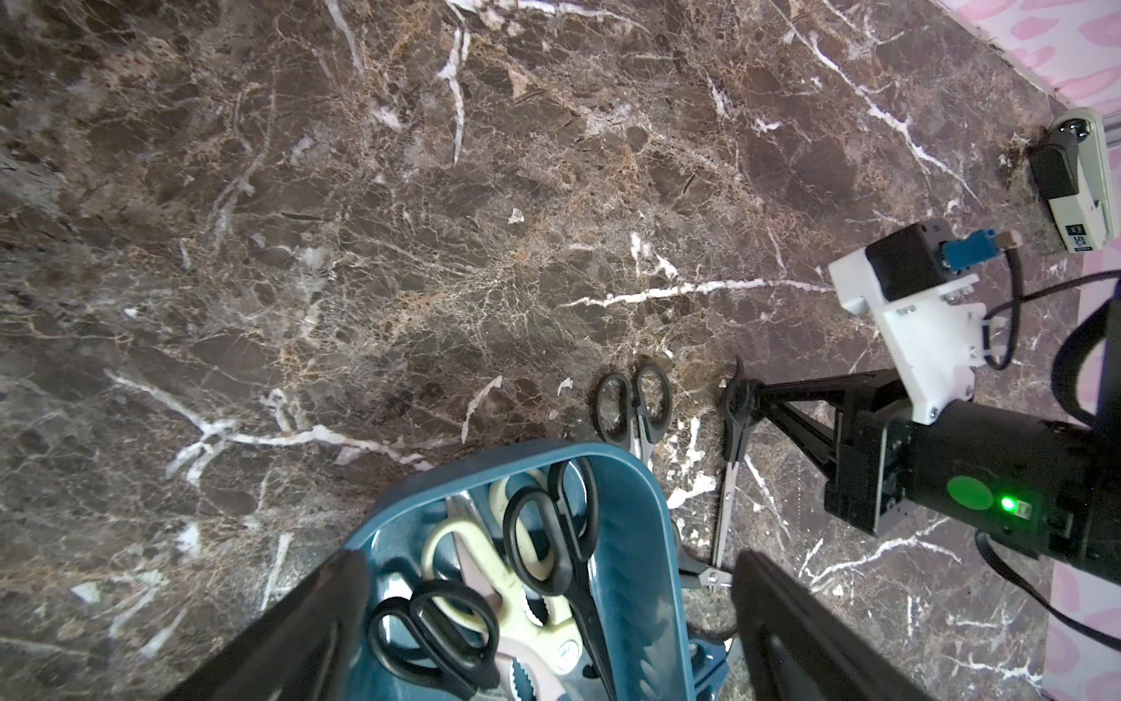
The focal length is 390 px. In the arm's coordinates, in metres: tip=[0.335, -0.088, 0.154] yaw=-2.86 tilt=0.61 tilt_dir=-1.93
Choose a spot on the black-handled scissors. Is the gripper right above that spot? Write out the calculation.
Black-handled scissors: pixel (465, 670)
Spot straight below the gripper: (478, 480)
Gap right in the picture ≈ 0.002 m
Gap up in the picture ≈ -0.102 m
Picture right, in the arm's axes = (cos(yaw), sin(yaw)) = (cos(-2.86), sin(-2.86)) = (-0.961, -0.278)
Picture up, in the arm's axes = (-sin(yaw), cos(yaw)) = (0.278, -0.961)
Move = gap right · picture right + gap up · picture up = 0.002 · (-0.961, -0.278) + (-0.102) · (0.278, -0.961) = (-0.030, 0.097) m
New position = tip + move = (0.335, -0.088) + (-0.030, 0.097) = (0.305, 0.009) m
Length of the move = √((-0.030)² + 0.097²) = 0.102 m
Lined up (within 0.02 m)? 0.102 ≥ 0.02, so no
